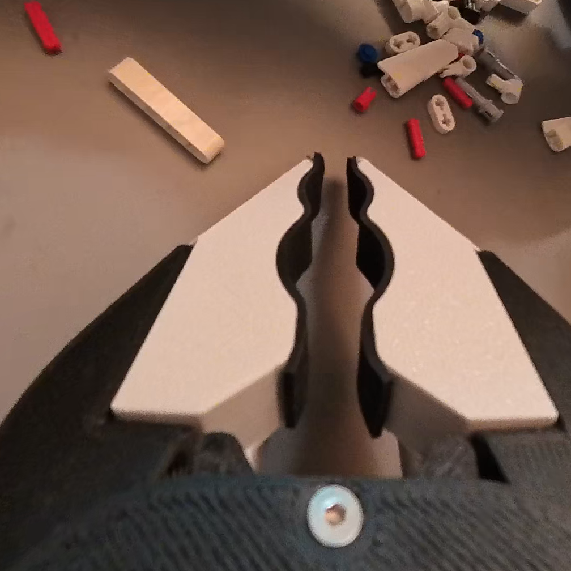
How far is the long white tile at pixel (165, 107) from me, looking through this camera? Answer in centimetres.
Estimated at 13.4 cm.
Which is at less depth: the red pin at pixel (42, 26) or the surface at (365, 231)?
It's the surface at (365, 231).
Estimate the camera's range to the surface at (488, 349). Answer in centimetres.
7.3 cm.
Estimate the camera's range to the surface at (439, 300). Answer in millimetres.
It's 81 mm away.
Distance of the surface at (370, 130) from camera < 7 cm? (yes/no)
no
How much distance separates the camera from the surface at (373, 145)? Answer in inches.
Approximately 6.3 in.
